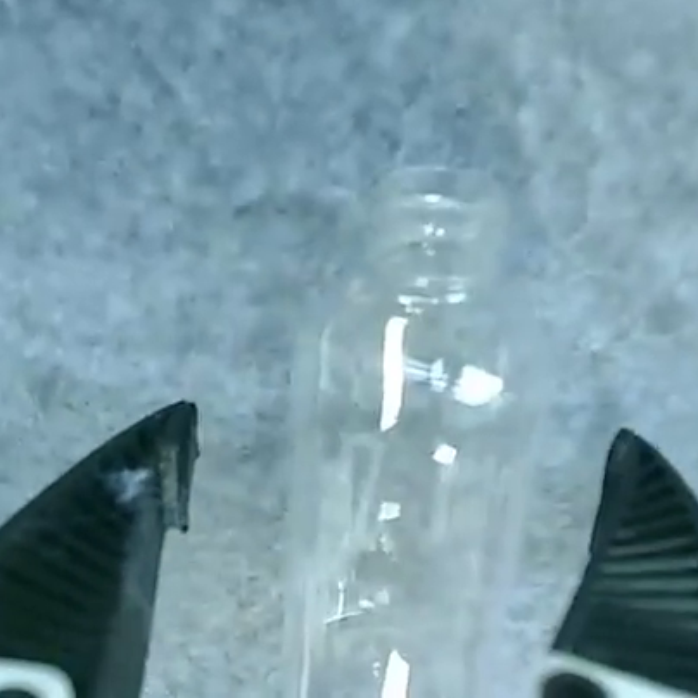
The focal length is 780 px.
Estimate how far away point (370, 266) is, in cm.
14.1
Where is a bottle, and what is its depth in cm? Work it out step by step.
Pixel: (412, 446)
Edge pixels: (292, 429), (531, 436)
Span in the image = √((531 − 292)² + (436 − 429)²) = 239 px
Physical span ≈ 4.7 cm
Distance = focal length × physical span / span in the image = 780 × 4.7 / 239 = 15.3 cm
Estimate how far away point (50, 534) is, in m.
0.093
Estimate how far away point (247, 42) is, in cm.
12.5
